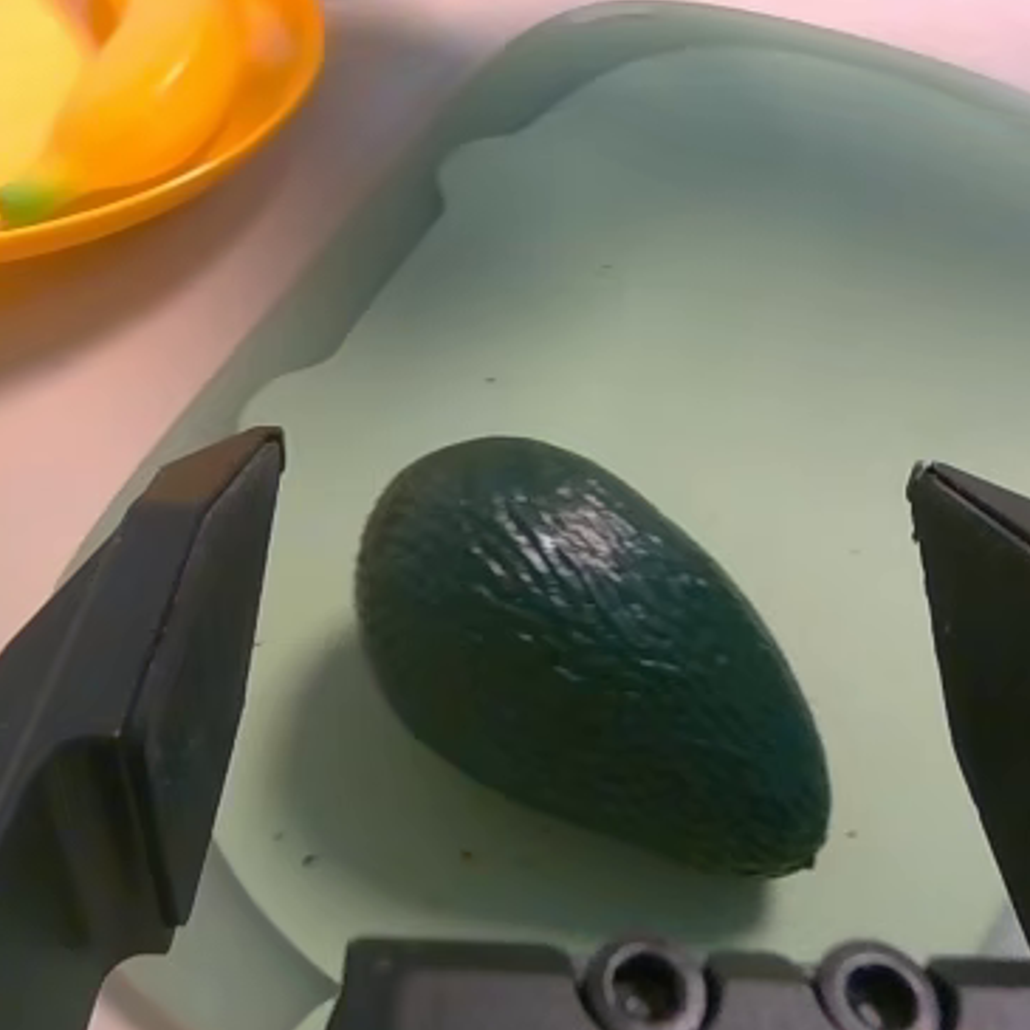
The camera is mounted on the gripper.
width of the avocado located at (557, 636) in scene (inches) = 2
